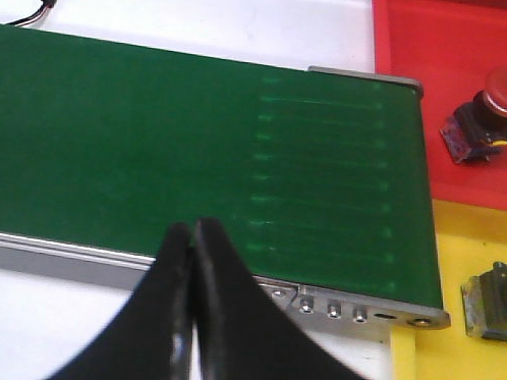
1. Does the red button need to move down or up in the image so that it reaches the yellow tray at (475, 236)?
[a] down
[b] up
a
2. Assuming the gripper does not move, does the red button need to slide leftward to line up with it?
[a] Yes
[b] No
a
3. Which side of the frame must the yellow tray at (475, 236) be shifted toward so it is in line with the gripper?
[a] right
[b] left
b
